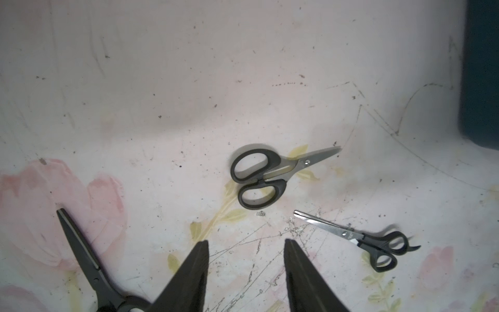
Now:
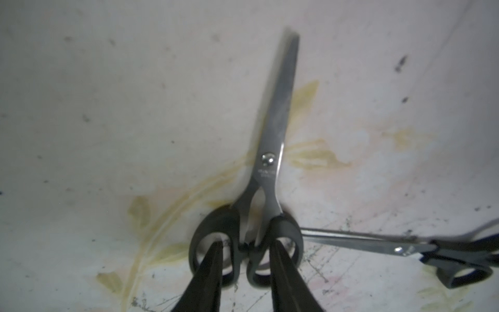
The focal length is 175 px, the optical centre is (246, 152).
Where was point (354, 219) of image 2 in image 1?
[322, 210]
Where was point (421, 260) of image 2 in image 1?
[357, 245]
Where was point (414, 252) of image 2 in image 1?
[353, 237]
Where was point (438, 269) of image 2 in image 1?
[369, 257]
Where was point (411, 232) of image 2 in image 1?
[350, 225]
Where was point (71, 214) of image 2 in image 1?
[201, 183]
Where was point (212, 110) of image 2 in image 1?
[272, 148]
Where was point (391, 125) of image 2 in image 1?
[334, 165]
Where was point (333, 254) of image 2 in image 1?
[312, 233]
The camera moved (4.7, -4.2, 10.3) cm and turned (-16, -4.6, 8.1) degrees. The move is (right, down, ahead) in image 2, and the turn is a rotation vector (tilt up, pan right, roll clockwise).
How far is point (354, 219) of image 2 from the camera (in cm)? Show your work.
Match in image 1: (322, 210)
Lens distortion: small
With the camera's turn undone = (322, 210) rotated by (16, 4.6, -8.1) degrees = (340, 148)
Parallax in y = 148 - 219 = -71 px
Pixels from centre = 148 - 152 = -4 px
Depth = (focal length · move down - pixels from centre · move ahead) / parallax = (175 · (-4.2) - (-4) · 10.3) / (-71) = (-735 - (-41.2)) / (-71) = -693.8 / (-71) = 9.8 cm
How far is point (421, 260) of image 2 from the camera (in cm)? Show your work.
Match in image 1: (357, 245)
Lens distortion: small, but non-square pixels can throw off triangulation
Depth ≈ 11.4 cm
